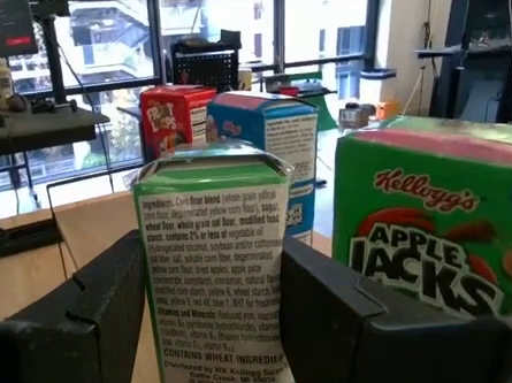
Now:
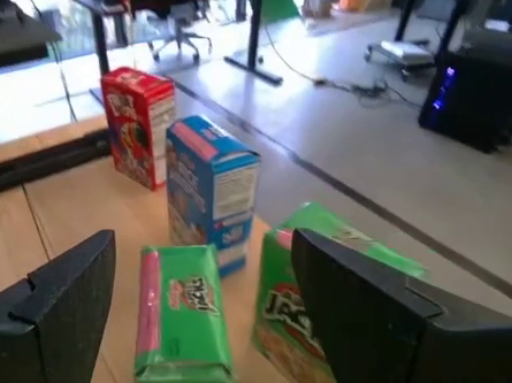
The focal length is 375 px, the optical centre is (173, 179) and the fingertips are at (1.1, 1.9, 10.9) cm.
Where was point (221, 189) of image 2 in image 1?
[273, 142]
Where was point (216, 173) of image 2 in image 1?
[267, 118]
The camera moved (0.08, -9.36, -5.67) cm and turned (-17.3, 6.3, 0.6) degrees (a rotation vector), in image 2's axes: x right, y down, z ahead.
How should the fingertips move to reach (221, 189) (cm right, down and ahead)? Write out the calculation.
Match in image 1: (273, 142)
Lens distortion: small
Corrected for the turn = (273, 142) rotated by (17.3, -6.3, -0.6) degrees = (235, 22)
Parallax in y = 22 - 189 = -167 px
Pixels from centre = 22 - 179 = -157 px
Depth = (focal length * move down - pixels from centre * move ahead) / parallax = (375 * (-9.36) - (-157) * (-5.67)) / (-167) = (-3510 - 890.19) / (-167) = -4400.19 / (-167) = 26.3 cm
Right of the camera = (x - centre x) * depth / focal length = (221 - 173) * 26.3 / 375 = 3.4 cm
Down from the camera = (y - centre y) * depth / focal length = (189 - 179) * 26.3 / 375 = 0.7 cm
Offset = (right, down, depth) - fingertips = (3.4, 0.7, 26.3) - (1.1, 1.9, 10.9) = (2.3, -1.2, 15.4) cm
Between the fingers? no
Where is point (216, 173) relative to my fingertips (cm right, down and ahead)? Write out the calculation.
Match in image 1: (267, 118)
Lens distortion: small
Corrected for the turn = (267, 118) rotated by (17.3, -6.3, -0.6) degrees = (230, -6)
Parallax in y = -6 - 173 = -179 px
Pixels from centre = -6 - 179 = -185 px
Depth = (focal length * move down - pixels from centre * move ahead) / parallax = (375 * (-9.36) - (-185) * (-5.67)) / (-179) = (-3510 - 1048.95) / (-179) = -4558.95 / (-179) = 25.5 cm
Right of the camera = (x - centre x) * depth / focal length = (216 - 173) * 25.5 / 375 = 2.9 cm
Down from the camera = (y - centre y) * depth / focal length = (173 - 179) * 25.5 / 375 = -0.4 cm
Offset = (right, down, depth) - fingertips = (2.9, -0.4, 25.5) - (1.1, 1.9, 10.9) = (1.8, -2.3, 14.6) cm
Between the fingers? no
